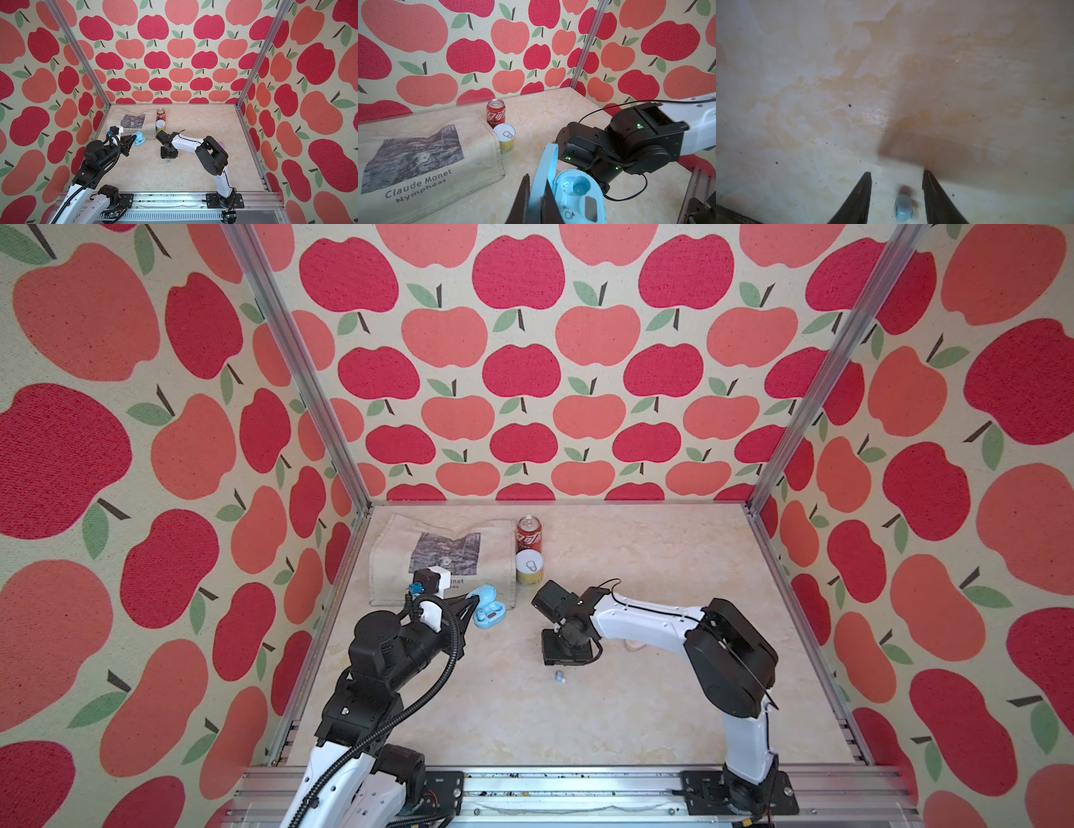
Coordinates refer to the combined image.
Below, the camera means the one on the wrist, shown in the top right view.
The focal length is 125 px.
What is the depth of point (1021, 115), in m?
0.069
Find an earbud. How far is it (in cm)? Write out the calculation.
Pixel: (903, 209)
Opposite edges: (893, 208), (913, 208)
Apparent span = 913 − 893 = 20 px
Physical span ≈ 1.6 cm
Distance = focal length × physical span / apparent span = 125 × 1.6 / 20 = 10.0 cm
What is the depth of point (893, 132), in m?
0.092
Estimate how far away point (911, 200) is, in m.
0.108
